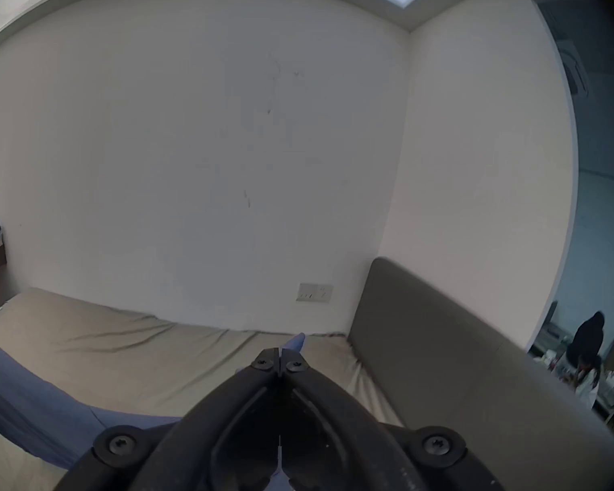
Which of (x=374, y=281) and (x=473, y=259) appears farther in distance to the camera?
(x=374, y=281)

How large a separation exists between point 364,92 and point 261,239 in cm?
85.6

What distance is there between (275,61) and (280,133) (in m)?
0.354

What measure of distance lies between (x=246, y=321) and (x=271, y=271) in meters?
0.300

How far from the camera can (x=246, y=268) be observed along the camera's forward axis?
39.82 inches

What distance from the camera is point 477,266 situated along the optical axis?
613mm

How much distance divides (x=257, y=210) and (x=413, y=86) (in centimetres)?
101.9

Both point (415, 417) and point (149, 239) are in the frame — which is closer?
point (415, 417)

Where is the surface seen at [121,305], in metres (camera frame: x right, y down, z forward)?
(-0.941, 0.307, 0.886)

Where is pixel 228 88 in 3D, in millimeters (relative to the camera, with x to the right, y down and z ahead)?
(-309, -670, 783)

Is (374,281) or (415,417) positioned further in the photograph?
(374,281)

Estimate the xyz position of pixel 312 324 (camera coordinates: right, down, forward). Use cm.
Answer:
(3.4, 42.6, 118.6)

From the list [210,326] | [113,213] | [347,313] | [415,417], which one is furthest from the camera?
[347,313]

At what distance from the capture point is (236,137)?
854mm

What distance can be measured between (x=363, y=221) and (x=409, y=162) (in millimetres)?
369

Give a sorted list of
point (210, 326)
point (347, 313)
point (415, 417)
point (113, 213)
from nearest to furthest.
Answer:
point (415, 417) < point (113, 213) < point (210, 326) < point (347, 313)

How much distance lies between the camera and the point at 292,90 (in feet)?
2.794

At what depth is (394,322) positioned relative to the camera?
0.869 metres

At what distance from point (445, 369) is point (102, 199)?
1.495 meters

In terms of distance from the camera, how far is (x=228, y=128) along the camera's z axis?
0.834 meters

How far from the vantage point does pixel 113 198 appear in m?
0.758

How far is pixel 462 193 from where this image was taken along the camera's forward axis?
2.281 ft

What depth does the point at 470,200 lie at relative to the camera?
661 millimetres
